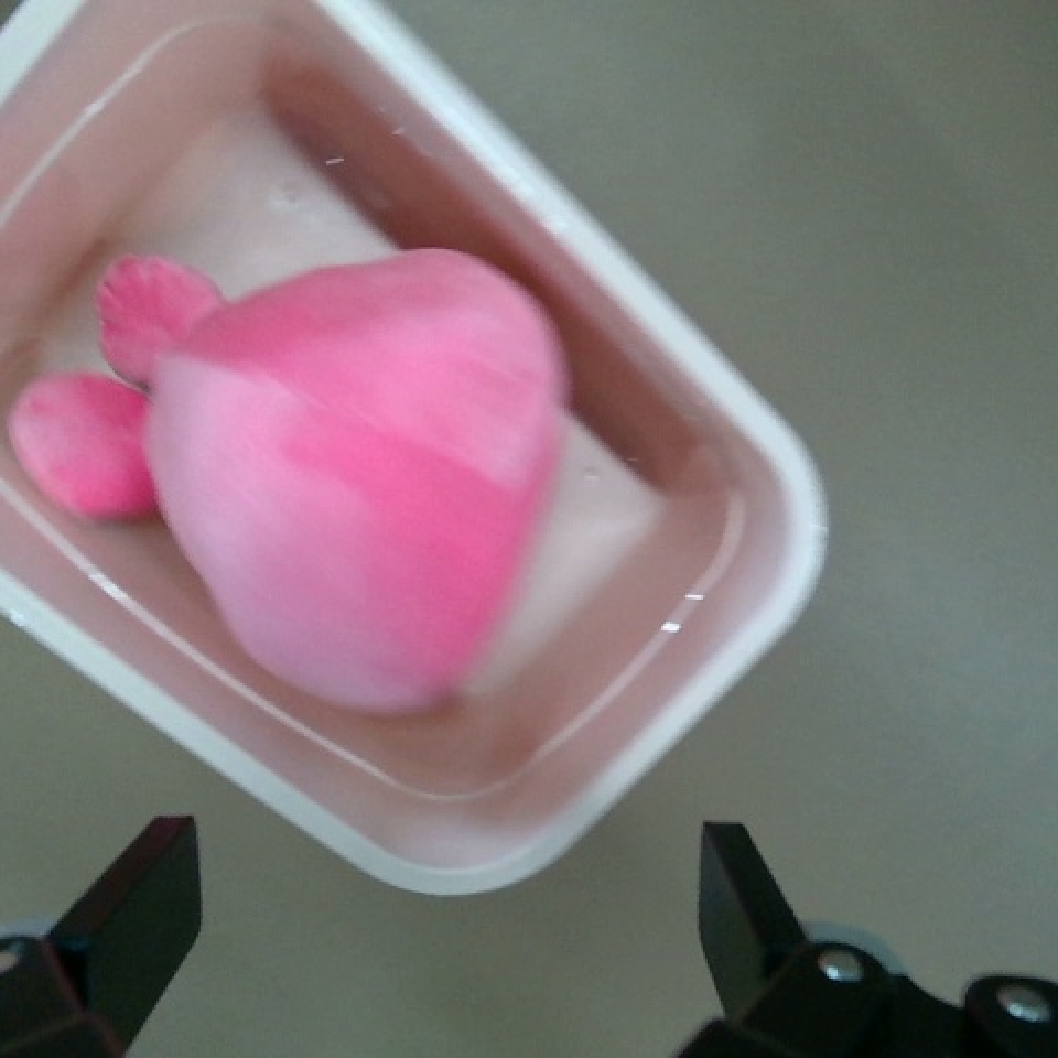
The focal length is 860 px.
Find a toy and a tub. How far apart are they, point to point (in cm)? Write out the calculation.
Toy: pixel (358, 486), depth ≈ 26.1 cm
Tub: pixel (741, 585), depth ≈ 34.9 cm
Difference in the image plane ≈ 14.5 cm
Depth difference = 34.9 − 26.1 = 8.8 cm
Straight-line distance = √(difference in the image plane² + depth difference²) = √(14.5² + 8.8²) = 17.0 cm
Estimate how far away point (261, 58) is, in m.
0.378
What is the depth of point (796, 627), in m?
0.494
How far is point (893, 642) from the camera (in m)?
0.504
